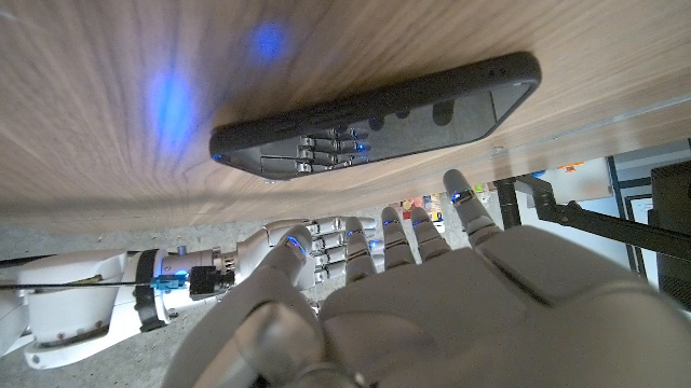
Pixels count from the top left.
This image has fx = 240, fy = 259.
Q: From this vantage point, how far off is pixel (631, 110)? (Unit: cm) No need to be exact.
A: That's 19 cm.
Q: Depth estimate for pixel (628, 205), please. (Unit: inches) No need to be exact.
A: Roughly 54 in from the viewpoint.
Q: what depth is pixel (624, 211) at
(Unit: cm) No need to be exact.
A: The depth is 137 cm.
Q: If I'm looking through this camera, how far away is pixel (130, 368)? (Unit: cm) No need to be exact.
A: Roughly 60 cm from the viewpoint.
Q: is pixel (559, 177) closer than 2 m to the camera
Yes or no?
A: Yes
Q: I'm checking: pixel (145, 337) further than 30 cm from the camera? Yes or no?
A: Yes
